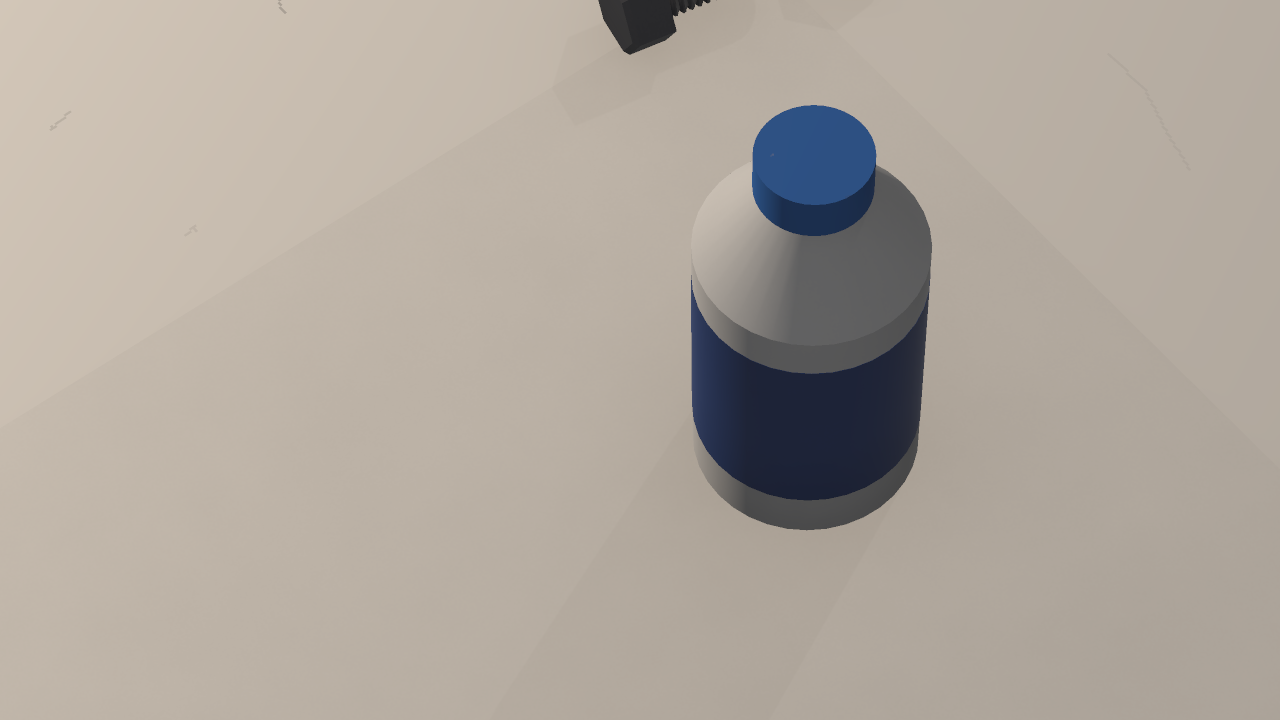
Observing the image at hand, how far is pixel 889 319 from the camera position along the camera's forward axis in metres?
1.07

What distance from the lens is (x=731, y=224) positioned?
107.2 cm

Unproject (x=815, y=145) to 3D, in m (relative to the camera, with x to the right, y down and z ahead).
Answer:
(0.043, -0.052, 1.055)

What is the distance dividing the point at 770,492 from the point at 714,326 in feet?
0.21

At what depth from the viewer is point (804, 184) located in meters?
1.05

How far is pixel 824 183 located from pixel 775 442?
88 millimetres

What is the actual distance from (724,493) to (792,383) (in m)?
0.07

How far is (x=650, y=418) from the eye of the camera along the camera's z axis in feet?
3.81

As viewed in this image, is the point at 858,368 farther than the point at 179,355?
No

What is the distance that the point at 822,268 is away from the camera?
3.483ft

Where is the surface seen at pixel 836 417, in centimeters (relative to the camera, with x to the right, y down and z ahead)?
(5.0, 1.4, 109.7)

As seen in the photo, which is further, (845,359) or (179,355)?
(179,355)

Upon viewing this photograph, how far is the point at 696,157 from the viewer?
3.967 feet

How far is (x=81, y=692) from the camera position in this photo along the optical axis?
111.8 cm

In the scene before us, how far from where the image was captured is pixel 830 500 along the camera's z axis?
3.708 feet

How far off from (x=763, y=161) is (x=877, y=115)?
0.17 m

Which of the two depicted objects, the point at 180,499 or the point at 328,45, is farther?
the point at 328,45

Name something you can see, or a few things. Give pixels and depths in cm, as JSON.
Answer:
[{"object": "bottle", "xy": [808, 325], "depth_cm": 106.7}]
